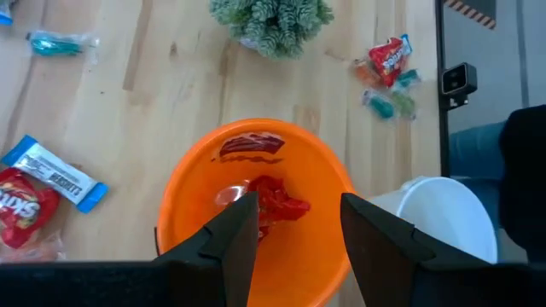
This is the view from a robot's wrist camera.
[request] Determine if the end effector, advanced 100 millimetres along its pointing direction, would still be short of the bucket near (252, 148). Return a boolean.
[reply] True
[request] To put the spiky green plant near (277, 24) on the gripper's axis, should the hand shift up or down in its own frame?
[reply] Up.
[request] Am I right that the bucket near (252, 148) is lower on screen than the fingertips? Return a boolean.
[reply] False.
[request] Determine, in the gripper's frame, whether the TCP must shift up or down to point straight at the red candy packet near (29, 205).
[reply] Down.
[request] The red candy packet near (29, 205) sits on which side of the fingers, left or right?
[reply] Left.
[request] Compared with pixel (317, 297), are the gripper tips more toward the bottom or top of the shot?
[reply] Top.
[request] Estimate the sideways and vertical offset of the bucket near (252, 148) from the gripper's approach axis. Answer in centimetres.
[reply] Left by 3.3 centimetres, then down by 3.1 centimetres.
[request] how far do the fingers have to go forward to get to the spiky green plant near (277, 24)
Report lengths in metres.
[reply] ~0.233 metres.
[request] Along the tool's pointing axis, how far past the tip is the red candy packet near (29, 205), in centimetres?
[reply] ~13.1 centimetres.
